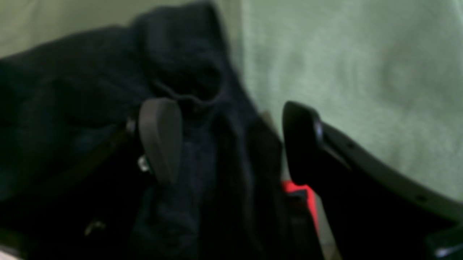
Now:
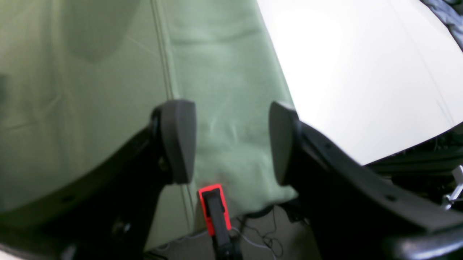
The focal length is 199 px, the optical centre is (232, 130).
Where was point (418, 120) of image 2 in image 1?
out of view
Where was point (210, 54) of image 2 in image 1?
out of view
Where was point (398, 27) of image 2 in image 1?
out of view
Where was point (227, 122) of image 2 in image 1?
[339, 60]
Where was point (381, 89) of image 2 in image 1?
out of view
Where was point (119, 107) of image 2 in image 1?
[127, 13]
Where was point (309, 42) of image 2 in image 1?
out of view
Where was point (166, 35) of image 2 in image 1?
out of view
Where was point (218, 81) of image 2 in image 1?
out of view
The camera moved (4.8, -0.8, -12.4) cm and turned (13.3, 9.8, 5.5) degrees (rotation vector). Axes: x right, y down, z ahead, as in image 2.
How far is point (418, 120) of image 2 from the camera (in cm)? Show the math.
In image 1: out of view, so can't triangulate
Estimated depth ≈ 32.3 cm
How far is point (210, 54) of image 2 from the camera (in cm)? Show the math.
In image 1: out of view, so can't triangulate
Estimated depth ≈ 28.6 cm
